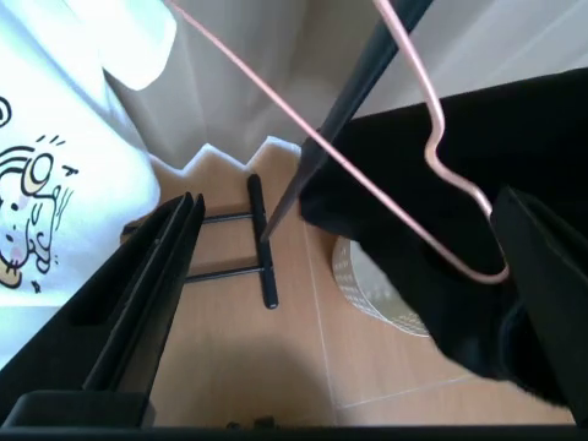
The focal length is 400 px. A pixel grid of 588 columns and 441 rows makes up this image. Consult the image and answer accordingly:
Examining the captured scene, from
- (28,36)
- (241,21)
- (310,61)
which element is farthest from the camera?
(310,61)

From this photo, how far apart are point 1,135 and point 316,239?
92.6 centimetres

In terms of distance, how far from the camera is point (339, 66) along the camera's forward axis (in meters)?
0.796

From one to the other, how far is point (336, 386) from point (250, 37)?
930 mm

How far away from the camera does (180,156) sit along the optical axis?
107.0cm

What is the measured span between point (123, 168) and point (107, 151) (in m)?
0.070

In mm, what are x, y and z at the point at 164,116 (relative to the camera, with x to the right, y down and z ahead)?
(-253, -205, 814)

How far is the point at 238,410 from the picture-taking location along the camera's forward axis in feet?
3.562

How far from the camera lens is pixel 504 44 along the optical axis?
0.771m

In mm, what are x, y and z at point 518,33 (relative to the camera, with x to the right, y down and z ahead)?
(432, -359, 737)

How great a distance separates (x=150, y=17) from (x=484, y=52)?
0.665 metres

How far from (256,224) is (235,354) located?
0.367 m

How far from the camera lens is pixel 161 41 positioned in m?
0.452

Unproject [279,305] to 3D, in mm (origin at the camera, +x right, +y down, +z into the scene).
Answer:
(-35, 247, 1162)

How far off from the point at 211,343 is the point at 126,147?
2.281 ft

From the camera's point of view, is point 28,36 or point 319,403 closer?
point 28,36

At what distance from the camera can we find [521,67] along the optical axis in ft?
2.891

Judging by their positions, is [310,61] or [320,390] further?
[320,390]

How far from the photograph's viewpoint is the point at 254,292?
1159mm

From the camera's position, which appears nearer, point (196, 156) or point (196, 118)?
point (196, 118)

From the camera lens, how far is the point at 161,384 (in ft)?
3.535

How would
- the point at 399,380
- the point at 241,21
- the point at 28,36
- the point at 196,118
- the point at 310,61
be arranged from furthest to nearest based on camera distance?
the point at 399,380
the point at 196,118
the point at 310,61
the point at 241,21
the point at 28,36

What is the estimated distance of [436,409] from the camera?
1169 mm
